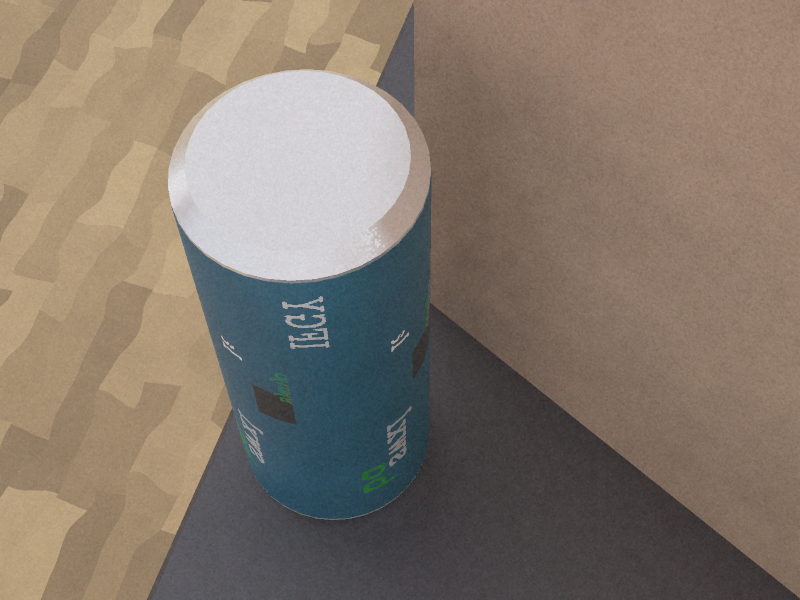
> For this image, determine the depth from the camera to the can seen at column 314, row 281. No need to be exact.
~0.23 meters.
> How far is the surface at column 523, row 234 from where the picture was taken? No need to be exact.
~0.31 meters.
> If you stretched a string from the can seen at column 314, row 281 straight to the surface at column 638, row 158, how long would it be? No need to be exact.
~0.07 meters.
